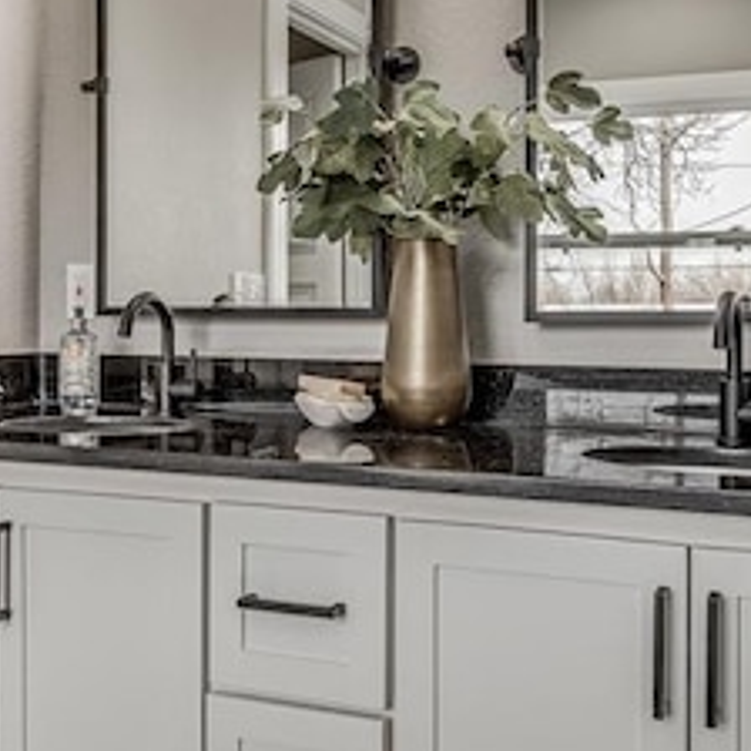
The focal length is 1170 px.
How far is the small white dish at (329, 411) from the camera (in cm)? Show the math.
Endpoints: (293, 403), (374, 412)
Physical span ≈ 13.5 cm
Span in pixels = √((374 − 293)² + (412 − 403)²) = 81 px
Distance = focal length × physical span ÷ span in pixels = 1170 × 13.5 ÷ 81 = 195.0 cm
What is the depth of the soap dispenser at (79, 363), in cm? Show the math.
Endpoints: (80, 308), (79, 418)
Physical span ≈ 20.0 cm
Span in pixels = √((80 − 79)² + (418 − 308)²) = 110 px
Distance = focal length × physical span ÷ span in pixels = 1170 × 20.0 ÷ 110 = 212.7 cm
